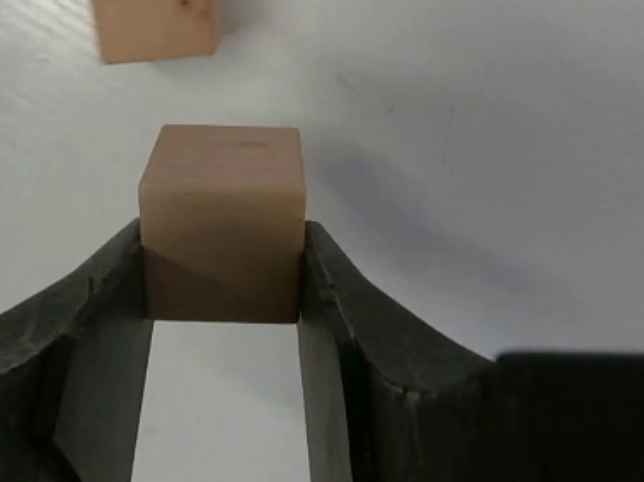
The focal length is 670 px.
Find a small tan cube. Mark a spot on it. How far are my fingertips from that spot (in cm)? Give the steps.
Where the fingertips would meet: pixel (226, 234), depth ~ 14.9 cm
Small tan cube: pixel (224, 188), depth ~ 12.1 cm
Forward = object depth - fingertip depth = 12.1 - 14.9 = -2.8 cm
Right of the fingertips ~ 0.1 cm
Down from the fingertips ~ -1.2 cm
Total distance = sqrt(forward**2 + right**2 + down**2) = sqrt((-2.8)**2 + 0.1**2 + (-1.2)**2) = 3.0 cm
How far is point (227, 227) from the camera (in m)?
0.12
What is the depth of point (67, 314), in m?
0.09
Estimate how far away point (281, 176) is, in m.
0.12
